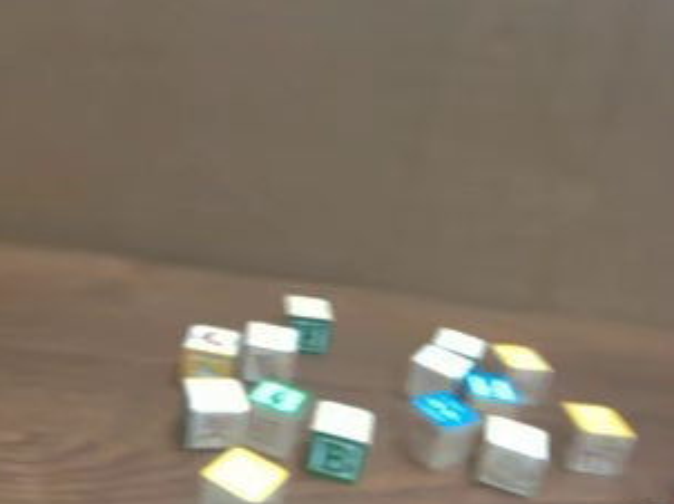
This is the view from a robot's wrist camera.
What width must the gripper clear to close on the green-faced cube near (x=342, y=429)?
Looks like 3.1 cm.
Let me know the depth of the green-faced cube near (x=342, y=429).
The camera is 39.6 cm from the green-faced cube near (x=342, y=429).
